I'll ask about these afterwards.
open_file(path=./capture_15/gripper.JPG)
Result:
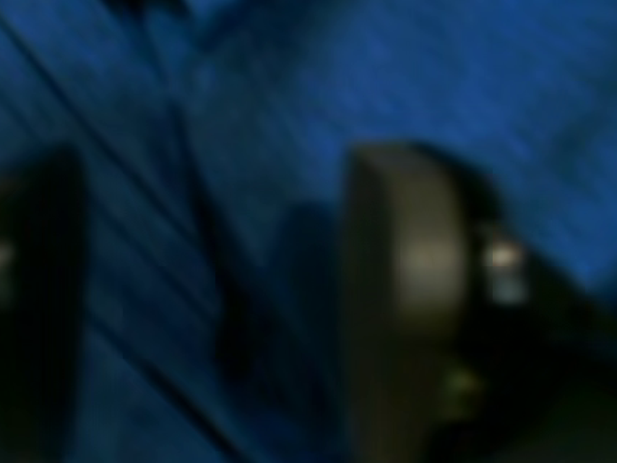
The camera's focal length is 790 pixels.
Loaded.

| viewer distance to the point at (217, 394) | 14.6 centimeters |
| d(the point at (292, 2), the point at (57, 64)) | 4.7 centimeters |
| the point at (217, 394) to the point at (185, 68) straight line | 6.2 centimeters |
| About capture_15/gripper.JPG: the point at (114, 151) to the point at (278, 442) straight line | 6.3 centimeters |
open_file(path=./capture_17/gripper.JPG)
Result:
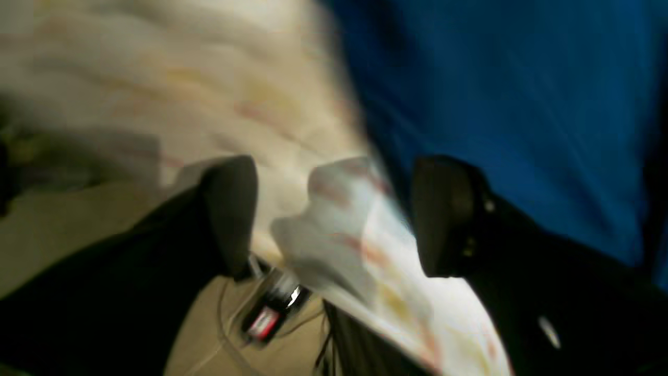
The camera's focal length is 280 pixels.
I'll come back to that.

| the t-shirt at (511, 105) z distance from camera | 15.4 centimeters |
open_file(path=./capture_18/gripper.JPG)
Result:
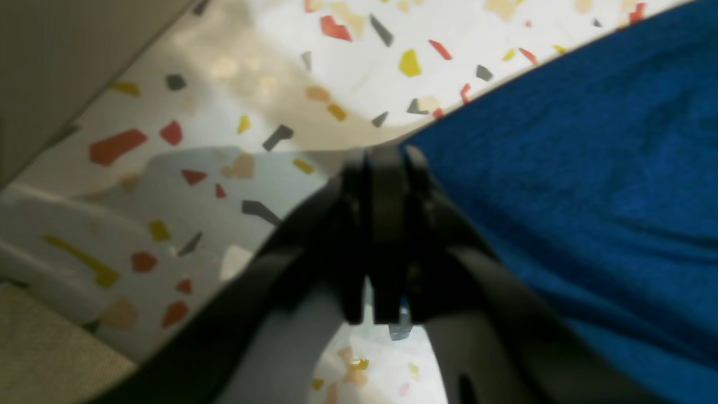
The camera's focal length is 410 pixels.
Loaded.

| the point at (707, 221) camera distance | 24.9 centimeters |
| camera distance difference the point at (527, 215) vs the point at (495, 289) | 15.5 centimeters |
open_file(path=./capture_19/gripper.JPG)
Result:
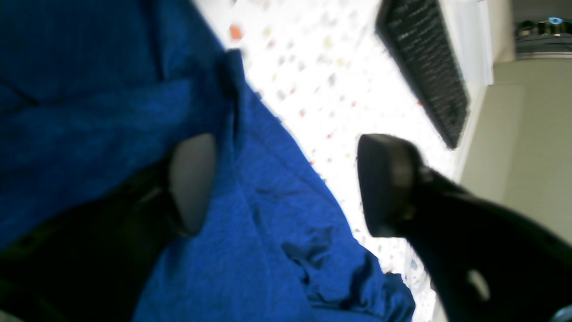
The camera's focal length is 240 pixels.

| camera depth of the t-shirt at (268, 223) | 21.7 centimeters |
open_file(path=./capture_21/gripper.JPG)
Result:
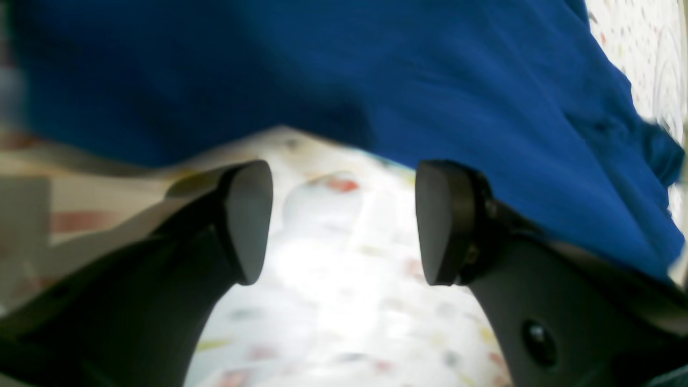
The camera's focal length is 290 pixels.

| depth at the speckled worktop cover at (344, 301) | 14.9 centimeters |
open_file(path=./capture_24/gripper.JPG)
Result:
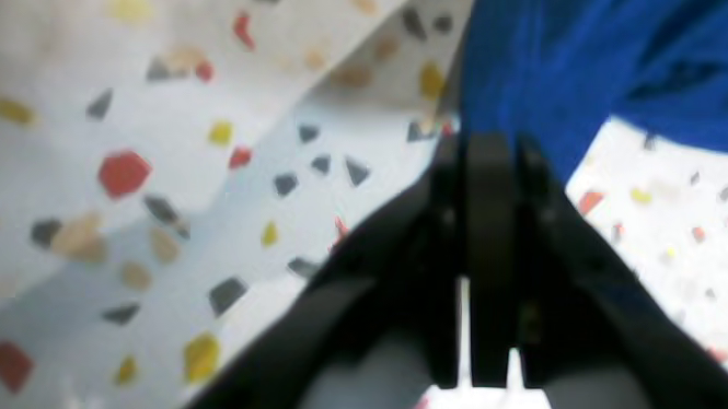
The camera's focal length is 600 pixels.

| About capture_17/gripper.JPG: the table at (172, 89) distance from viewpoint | 12.1 centimeters |
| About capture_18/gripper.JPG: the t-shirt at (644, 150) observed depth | 23.6 centimeters |
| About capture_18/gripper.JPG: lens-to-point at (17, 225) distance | 15.7 centimeters |
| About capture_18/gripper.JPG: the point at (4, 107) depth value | 17.2 centimeters |
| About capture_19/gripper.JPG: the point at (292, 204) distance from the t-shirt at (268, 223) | 3.3 centimeters |
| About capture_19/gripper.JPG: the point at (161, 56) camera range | 14.6 centimeters |
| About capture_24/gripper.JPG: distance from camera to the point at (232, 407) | 6.5 centimeters |
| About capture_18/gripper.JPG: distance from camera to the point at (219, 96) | 18.1 centimeters |
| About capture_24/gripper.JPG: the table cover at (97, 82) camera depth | 19.7 centimeters |
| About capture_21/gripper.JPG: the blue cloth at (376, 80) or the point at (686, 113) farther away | the point at (686, 113) |
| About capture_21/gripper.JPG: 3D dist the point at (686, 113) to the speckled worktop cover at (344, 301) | 56.0 centimeters |
